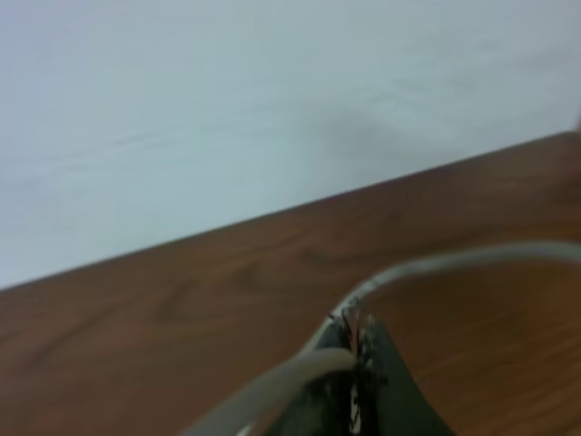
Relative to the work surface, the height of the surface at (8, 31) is 263mm.
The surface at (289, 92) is 160mm above the work surface.
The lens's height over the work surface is 386mm.
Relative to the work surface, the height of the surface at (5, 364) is 0mm.
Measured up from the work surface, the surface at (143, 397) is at 0mm.
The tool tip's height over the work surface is 290mm.
